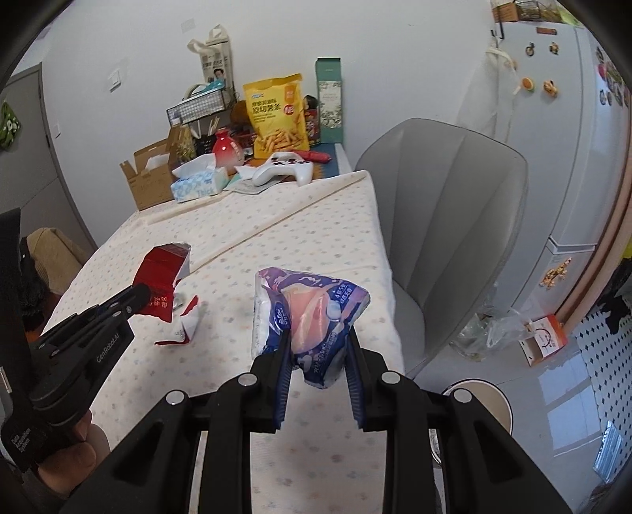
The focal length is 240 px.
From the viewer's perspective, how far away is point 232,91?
0.734 m

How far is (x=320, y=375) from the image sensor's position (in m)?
0.106

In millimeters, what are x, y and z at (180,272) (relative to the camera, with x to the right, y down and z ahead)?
(-105, 1, 168)

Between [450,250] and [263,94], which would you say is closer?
[450,250]

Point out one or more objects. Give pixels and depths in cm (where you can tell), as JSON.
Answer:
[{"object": "white fridge", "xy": [561, 118]}, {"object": "round white bin", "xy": [490, 399], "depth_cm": 44.2}, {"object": "grey chair", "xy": [446, 222], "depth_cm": 49.5}]

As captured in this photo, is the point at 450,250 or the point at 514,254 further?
the point at 514,254

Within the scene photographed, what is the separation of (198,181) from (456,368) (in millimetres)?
1172

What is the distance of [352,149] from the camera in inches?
36.38

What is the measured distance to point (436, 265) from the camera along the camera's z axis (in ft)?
1.784

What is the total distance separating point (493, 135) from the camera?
0.747 m

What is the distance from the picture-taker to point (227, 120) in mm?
775

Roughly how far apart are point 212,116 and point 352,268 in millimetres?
832

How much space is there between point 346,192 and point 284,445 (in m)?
0.472

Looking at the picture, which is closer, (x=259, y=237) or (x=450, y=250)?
(x=259, y=237)

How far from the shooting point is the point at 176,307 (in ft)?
0.993

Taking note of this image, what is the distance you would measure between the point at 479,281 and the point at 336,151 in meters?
0.628

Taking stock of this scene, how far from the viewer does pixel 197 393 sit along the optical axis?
211 millimetres

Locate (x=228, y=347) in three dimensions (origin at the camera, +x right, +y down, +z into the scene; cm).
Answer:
(-9.8, 8.6, 25.3)
